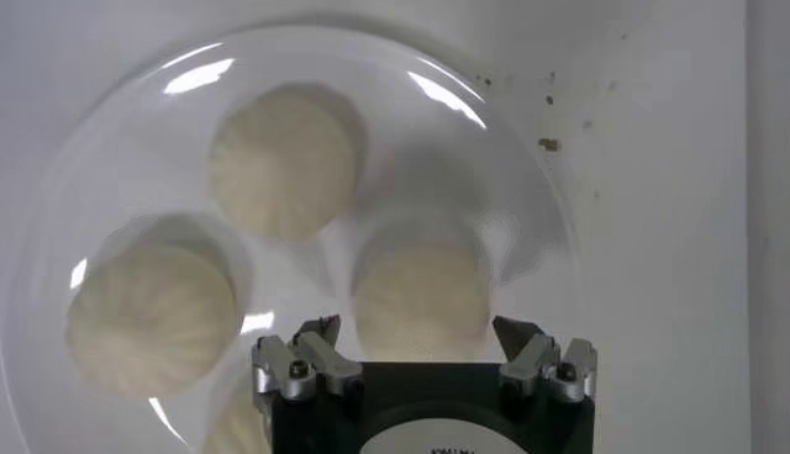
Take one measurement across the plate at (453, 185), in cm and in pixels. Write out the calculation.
Actual span ≈ 29.7 cm
Opposite edges: (8, 305), (527, 148)
Span in the image = √((527 - 8)² + (305 - 148)²) = 542 px
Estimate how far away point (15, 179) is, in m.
0.23
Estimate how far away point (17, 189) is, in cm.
23.1
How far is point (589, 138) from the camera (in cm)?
27.5
